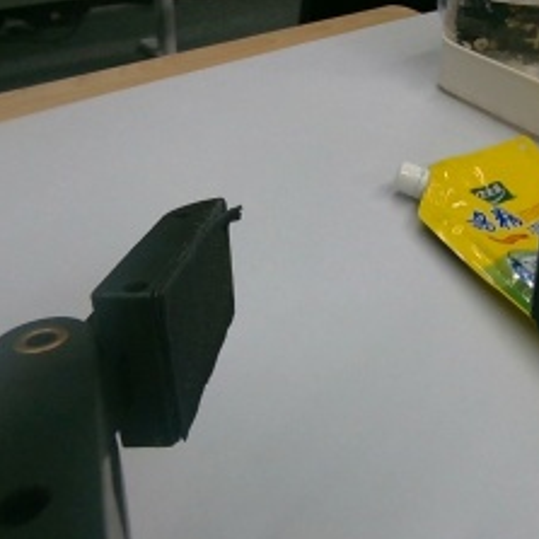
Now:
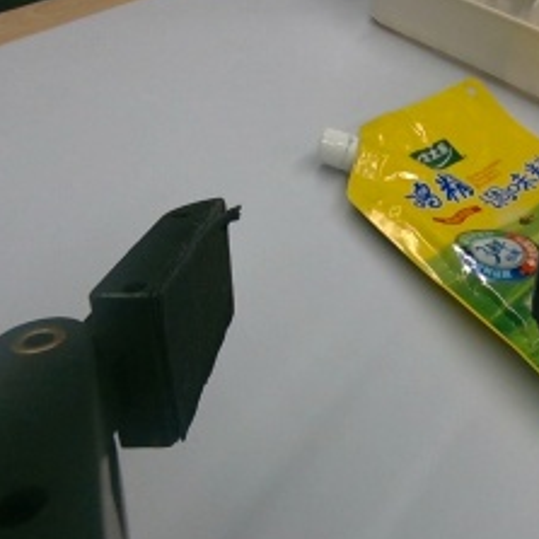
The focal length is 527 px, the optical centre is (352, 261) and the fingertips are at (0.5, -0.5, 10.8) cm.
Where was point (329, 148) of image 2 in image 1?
[406, 178]
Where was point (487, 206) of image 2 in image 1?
[533, 235]
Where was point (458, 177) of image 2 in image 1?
[509, 211]
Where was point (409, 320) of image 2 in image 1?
[467, 313]
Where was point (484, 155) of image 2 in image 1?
[532, 197]
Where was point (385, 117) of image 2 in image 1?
[450, 160]
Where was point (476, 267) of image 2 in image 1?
[524, 275]
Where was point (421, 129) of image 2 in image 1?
[480, 172]
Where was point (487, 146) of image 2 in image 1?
[534, 190]
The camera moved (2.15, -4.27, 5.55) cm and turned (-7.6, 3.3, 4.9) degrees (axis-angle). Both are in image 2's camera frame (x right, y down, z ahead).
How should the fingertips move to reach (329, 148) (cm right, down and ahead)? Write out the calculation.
In image 1: (406, 178)
Lens distortion: small
With the camera's turn undone = (406, 178) rotated by (7.6, -3.3, -4.9) degrees = (366, 102)
Disparity in y = 102 - 148 = -46 px
Pixels from centre = 102 - 261 = -159 px
Depth = (focal length * move down - pixels from centre * move ahead) / disparity = (527 * (-4.27) - (-159) * 5.55) / (-46) = (-2250.29 - (-882.45)) / (-46) = -1367.84 / (-46) = 29.7 cm
Right of the camera = (x - centre x) * depth / focal length = (329 - 352) * 29.7 / 527 = -1.3 cm
Down from the camera = (y - centre y) * depth / focal length = (148 - 261) * 29.7 / 527 = -6.4 cm
From the fingertips = (right, down, depth) - fingertips = (-1.3, -6.4, 29.7) - (0.5, -0.5, 10.8) = (-1.8, -5.9, 18.9) cm
Between the fingers? no
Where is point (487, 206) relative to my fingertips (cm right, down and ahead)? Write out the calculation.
In image 1: (533, 235)
Lens distortion: small
With the camera's turn undone = (533, 235) rotated by (7.6, -3.3, -4.9) degrees = (497, 151)
Disparity in y = 151 - 206 = -55 px
Pixels from centre = 151 - 261 = -110 px
Depth = (focal length * move down - pixels from centre * move ahead) / disparity = (527 * (-4.27) - (-110) * 5.55) / (-55) = (-2250.29 - (-610.5)) / (-55) = -1639.79 / (-55) = 29.8 cm
Right of the camera = (x - centre x) * depth / focal length = (487 - 352) * 29.8 / 527 = 7.6 cm
Down from the camera = (y - centre y) * depth / focal length = (206 - 261) * 29.8 / 527 = -3.1 cm
From the fingertips = (right, down, depth) - fingertips = (7.6, -3.1, 29.8) - (0.5, -0.5, 10.8) = (7.1, -2.6, 19.0) cm
Between the fingers? no
